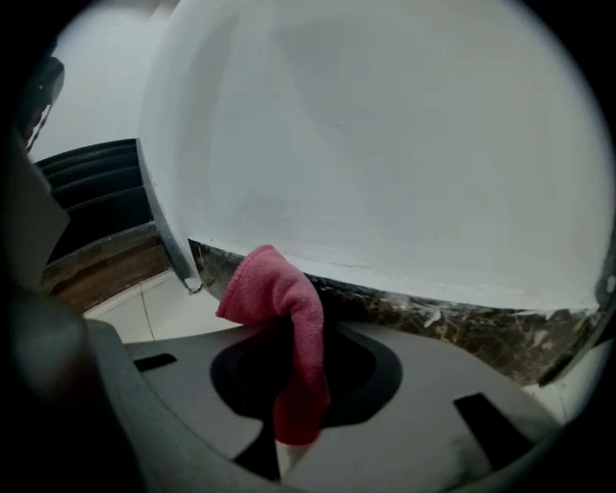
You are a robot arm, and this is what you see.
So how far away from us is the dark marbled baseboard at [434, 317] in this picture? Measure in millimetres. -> 71 mm.
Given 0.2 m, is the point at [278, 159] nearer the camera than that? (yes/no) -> Yes.
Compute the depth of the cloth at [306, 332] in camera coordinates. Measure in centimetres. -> 9.0 cm.
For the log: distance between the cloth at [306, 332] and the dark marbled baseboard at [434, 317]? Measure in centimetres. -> 8.9 cm.
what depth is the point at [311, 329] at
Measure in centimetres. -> 9.1 cm.
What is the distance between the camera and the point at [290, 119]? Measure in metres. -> 0.099 m.
